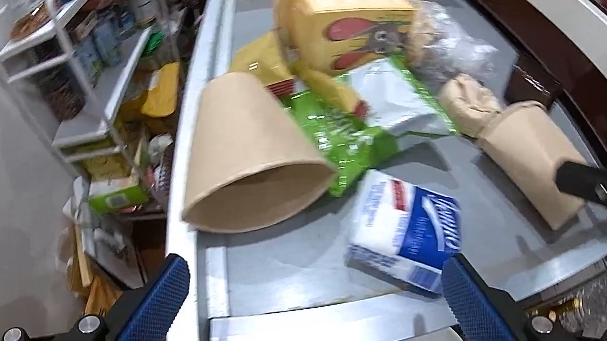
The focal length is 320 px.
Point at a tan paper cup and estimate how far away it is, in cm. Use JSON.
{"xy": [255, 169], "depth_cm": 14.7}
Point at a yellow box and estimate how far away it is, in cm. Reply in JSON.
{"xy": [343, 23], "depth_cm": 21.4}
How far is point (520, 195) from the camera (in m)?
0.203
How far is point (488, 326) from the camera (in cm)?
7.2
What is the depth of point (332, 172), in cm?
17.7
